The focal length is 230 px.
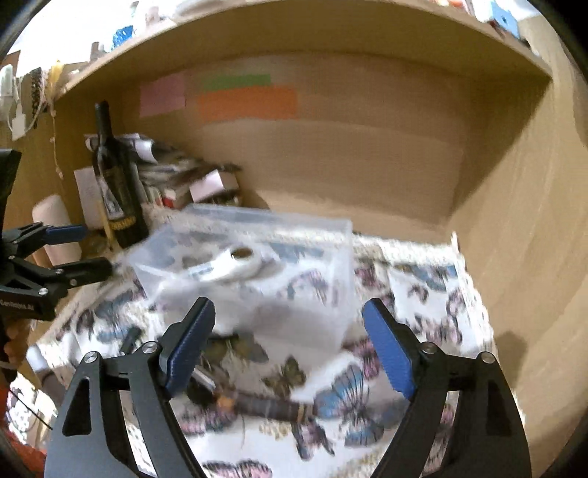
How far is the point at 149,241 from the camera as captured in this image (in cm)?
25.9

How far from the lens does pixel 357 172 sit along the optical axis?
384mm

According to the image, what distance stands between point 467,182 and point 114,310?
1.935ft

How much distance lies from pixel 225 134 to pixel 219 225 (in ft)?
0.603

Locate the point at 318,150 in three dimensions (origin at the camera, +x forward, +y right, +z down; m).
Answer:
(0.380, 0.053, -0.167)

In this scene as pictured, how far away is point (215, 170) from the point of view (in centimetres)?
38.8

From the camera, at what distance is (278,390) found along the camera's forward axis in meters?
0.185

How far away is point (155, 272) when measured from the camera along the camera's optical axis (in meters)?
0.213

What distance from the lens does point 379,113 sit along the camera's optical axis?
31.4 cm

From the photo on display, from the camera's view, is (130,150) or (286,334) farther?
(130,150)

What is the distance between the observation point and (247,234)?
0.400 meters

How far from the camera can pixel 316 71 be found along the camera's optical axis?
0.297 meters

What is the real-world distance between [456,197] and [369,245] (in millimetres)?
200

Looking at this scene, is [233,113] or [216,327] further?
[233,113]

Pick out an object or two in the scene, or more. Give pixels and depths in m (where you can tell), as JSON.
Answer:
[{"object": "butterfly cloth", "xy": [368, 397], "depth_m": 0.173}, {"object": "clear plastic bin", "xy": [257, 272]}]

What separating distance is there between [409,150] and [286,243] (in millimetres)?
276

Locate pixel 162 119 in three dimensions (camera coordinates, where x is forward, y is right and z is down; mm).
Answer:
(400, -285, -283)

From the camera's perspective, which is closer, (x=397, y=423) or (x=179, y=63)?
(x=397, y=423)
